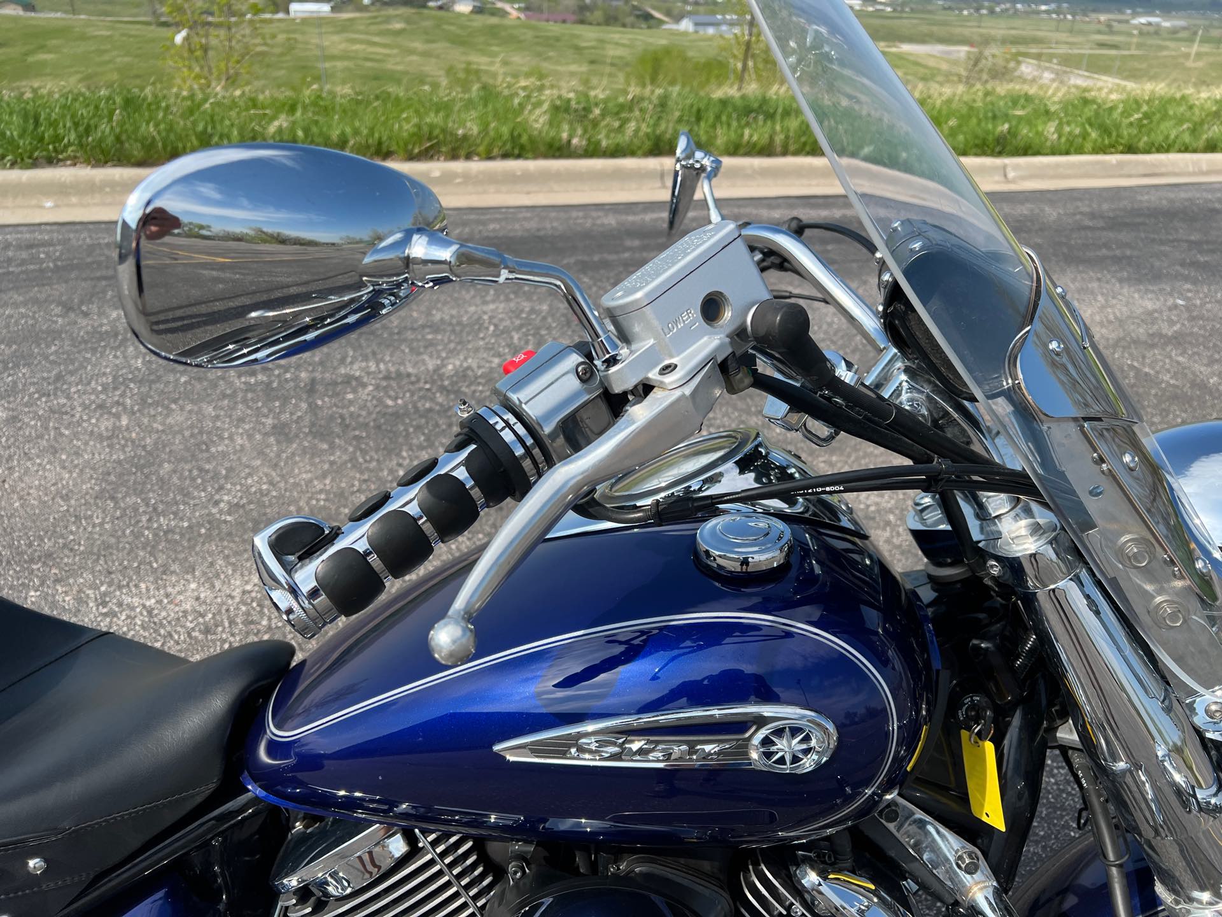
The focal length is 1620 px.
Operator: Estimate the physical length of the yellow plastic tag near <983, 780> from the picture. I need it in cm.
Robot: 7.2cm.
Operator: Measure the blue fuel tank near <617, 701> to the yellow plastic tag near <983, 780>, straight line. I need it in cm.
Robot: 28.9cm.
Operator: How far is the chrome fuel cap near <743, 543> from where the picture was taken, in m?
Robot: 1.072m.
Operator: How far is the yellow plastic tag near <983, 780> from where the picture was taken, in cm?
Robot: 113.9cm.
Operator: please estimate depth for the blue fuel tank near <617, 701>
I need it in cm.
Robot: 102.9cm.
